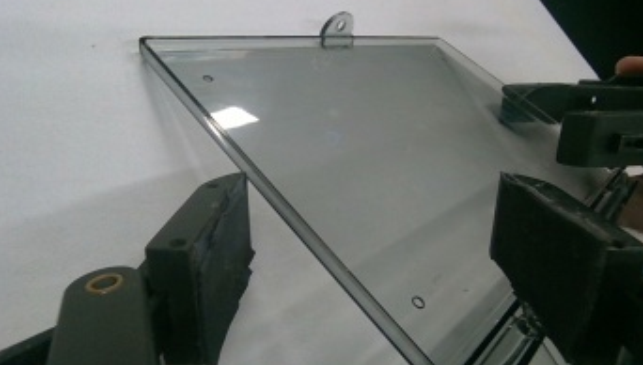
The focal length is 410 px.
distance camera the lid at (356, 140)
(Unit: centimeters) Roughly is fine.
~16 cm.

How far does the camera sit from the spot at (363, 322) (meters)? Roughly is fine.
~0.12 m.

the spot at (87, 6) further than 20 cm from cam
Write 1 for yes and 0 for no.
0

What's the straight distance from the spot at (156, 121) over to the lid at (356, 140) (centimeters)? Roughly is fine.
~7 cm.

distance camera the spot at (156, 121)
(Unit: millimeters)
~118 mm.

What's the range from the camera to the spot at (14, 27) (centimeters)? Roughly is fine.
~11 cm.

